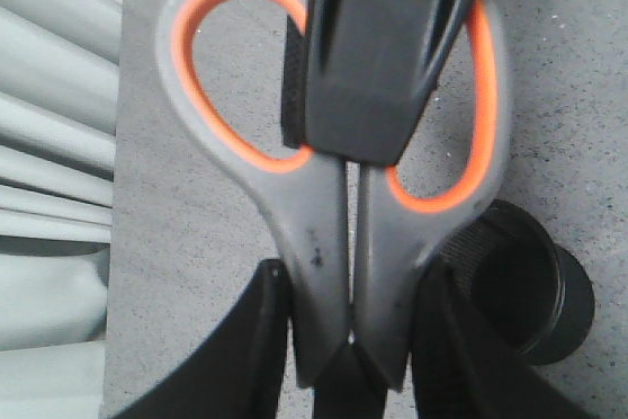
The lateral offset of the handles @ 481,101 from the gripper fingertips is 1.0 inches right.
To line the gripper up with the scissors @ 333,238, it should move 0.1 inches left and 0.7 inches up.
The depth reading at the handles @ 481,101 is 4.4 inches.
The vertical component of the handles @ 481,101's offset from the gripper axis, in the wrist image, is 1.6 inches up.
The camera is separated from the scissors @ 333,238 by 4.1 inches.
